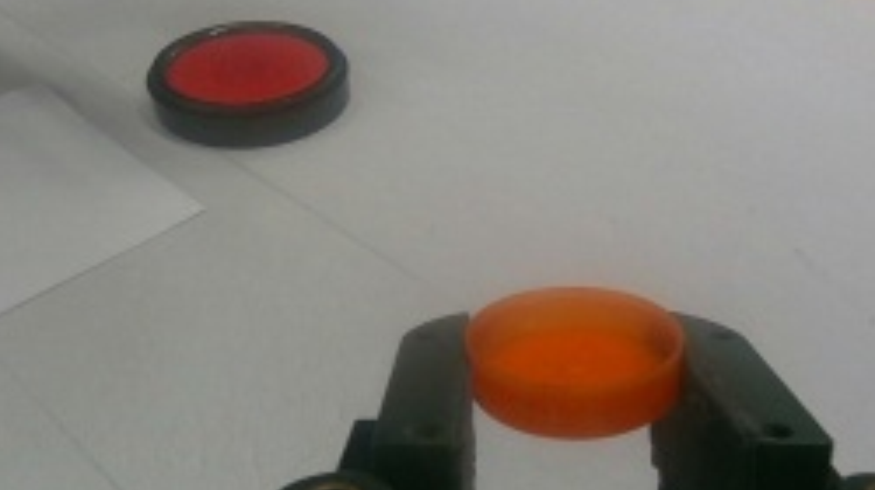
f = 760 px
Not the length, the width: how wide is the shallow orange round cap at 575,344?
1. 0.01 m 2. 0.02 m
2
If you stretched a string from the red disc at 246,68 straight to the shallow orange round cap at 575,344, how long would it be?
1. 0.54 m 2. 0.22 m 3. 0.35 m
2
